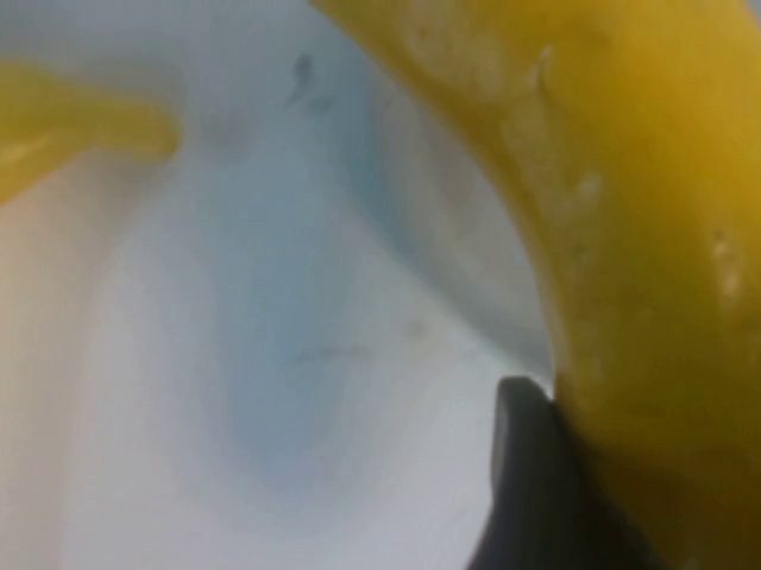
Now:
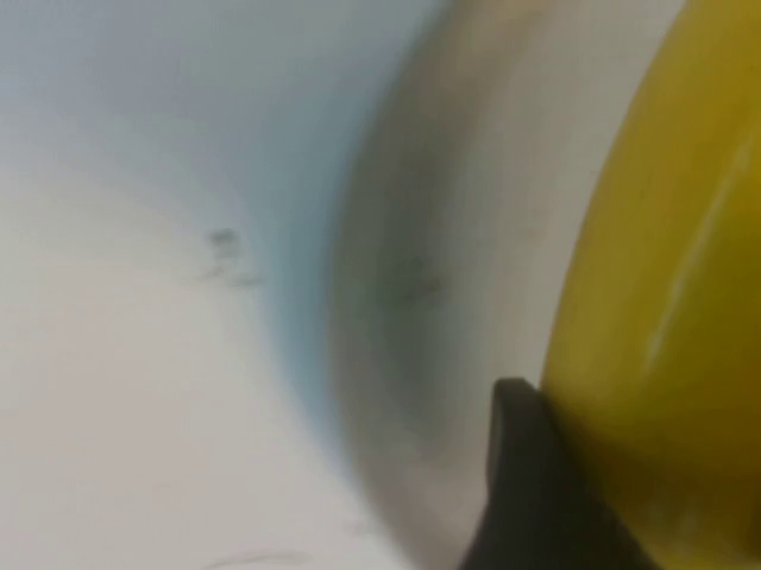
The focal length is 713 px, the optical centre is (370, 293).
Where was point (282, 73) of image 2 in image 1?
out of view
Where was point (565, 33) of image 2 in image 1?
out of view
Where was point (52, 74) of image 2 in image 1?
out of view
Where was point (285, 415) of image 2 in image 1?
[340, 209]
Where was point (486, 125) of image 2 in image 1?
out of view
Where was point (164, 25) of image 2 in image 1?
out of view
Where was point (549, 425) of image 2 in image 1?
on the gripper
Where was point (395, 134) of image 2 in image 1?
out of view
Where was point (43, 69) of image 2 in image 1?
out of view
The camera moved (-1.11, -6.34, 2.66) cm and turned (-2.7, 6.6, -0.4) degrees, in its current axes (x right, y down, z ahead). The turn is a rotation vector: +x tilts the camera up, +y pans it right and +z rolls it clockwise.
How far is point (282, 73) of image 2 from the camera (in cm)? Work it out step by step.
Match in image 1: out of view, so can't triangulate
Depth by eye ≈ 16.7 cm
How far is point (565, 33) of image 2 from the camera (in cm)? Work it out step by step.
Match in image 1: out of view, so can't triangulate
Depth by eye ≈ 17.1 cm
